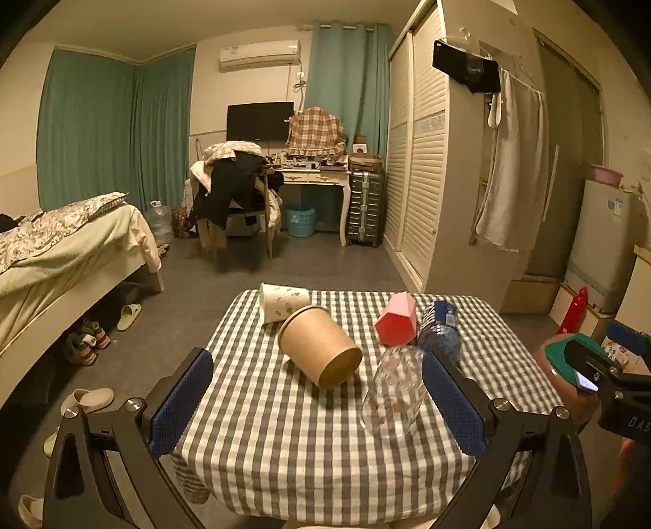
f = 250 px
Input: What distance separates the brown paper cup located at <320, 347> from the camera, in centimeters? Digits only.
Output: 29
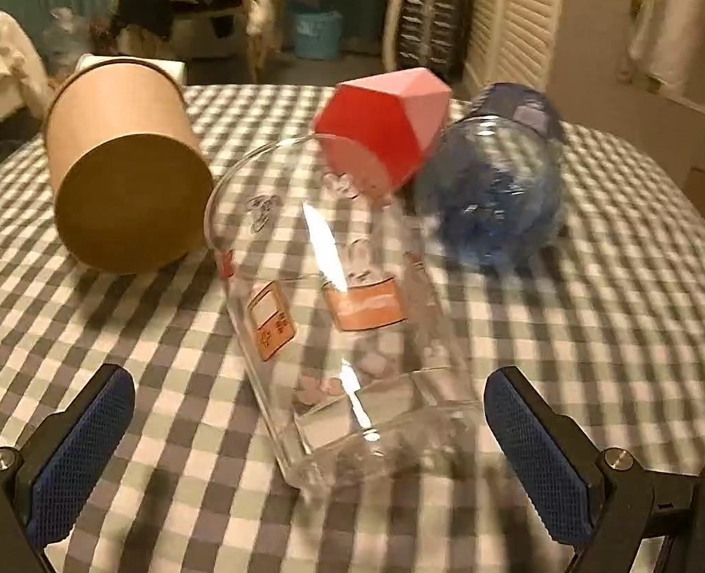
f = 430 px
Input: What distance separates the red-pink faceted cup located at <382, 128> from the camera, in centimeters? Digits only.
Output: 22
